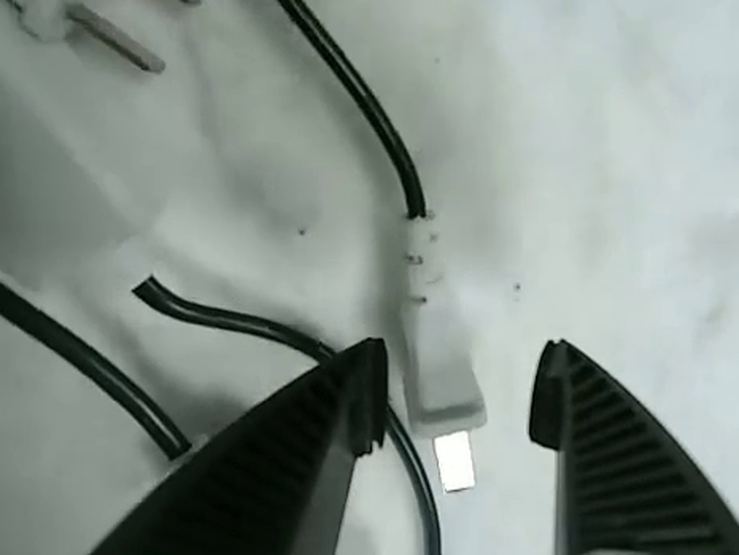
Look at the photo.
At what distance from the camera does the point at (x=630, y=19) appear in centimetres?
11.4
So how far away from us is the point at (x=305, y=419) in this picture in centimetres?
11.3
I need to know if the point at (x=439, y=183) is closer than 10 centimeters to the camera. Yes or no?
No
what depth is the point at (x=54, y=380) at
Give it in centimetres.
15.4
